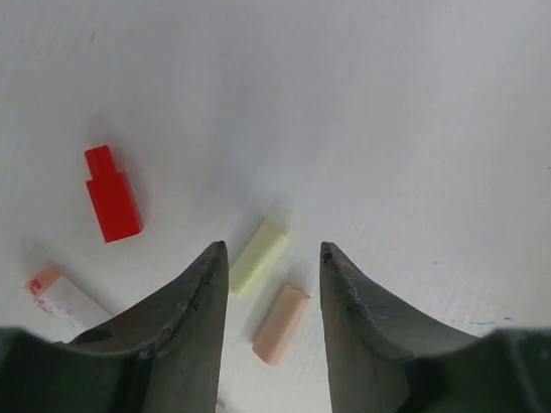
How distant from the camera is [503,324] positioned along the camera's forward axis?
0.198m

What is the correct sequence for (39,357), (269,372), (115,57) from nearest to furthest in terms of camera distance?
(39,357), (115,57), (269,372)

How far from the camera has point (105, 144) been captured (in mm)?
160

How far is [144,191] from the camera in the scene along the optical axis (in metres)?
0.164

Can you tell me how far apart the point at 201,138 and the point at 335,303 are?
91mm

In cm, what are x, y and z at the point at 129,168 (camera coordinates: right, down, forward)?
(-5.5, -1.4, 16.2)

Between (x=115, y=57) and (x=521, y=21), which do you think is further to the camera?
(x=521, y=21)

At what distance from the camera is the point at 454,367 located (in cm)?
4.3

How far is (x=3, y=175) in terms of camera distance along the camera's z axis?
0.155 metres

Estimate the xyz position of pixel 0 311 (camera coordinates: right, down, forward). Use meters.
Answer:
(-0.102, 0.039, 0.160)

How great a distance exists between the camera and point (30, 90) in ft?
0.504

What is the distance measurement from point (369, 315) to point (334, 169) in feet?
0.326

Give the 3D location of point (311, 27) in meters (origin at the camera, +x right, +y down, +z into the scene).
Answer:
(0.014, -0.070, 0.168)

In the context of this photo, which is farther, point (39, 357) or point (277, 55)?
point (277, 55)

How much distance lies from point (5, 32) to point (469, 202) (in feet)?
0.634

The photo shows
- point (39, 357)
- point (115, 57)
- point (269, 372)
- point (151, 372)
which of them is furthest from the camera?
point (269, 372)

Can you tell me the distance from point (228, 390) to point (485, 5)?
193mm

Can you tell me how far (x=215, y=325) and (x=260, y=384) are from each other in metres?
0.081

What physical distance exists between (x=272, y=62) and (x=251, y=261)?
78mm

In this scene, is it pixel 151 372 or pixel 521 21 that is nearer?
pixel 151 372

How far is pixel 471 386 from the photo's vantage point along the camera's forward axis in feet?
0.131

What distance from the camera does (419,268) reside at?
7.38 inches

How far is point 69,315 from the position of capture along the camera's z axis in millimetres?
156
